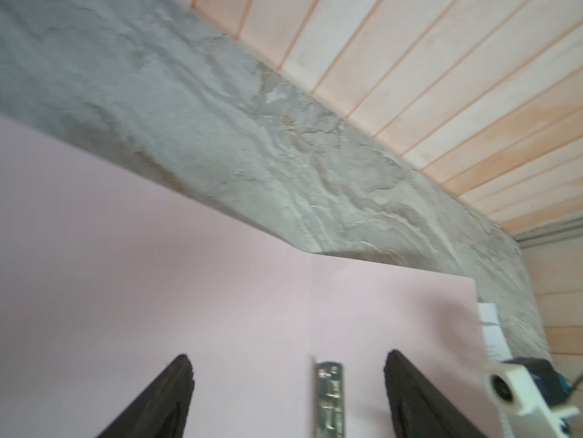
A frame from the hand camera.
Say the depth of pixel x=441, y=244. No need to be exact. The camera is 44 centimetres from pixel x=441, y=244.
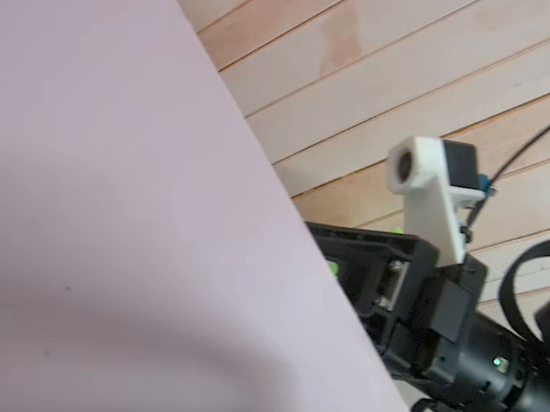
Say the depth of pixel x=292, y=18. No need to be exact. The camera is 60 centimetres from pixel x=292, y=18.
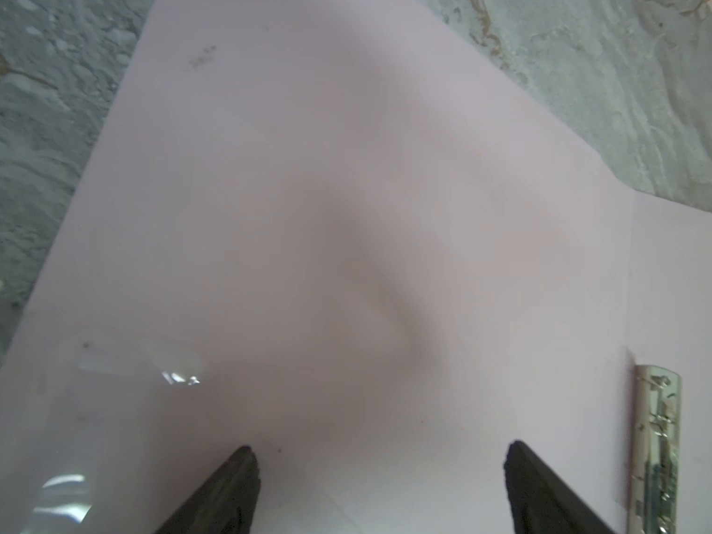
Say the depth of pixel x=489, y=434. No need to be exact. The camera is 13 centimetres from pixel x=489, y=434.
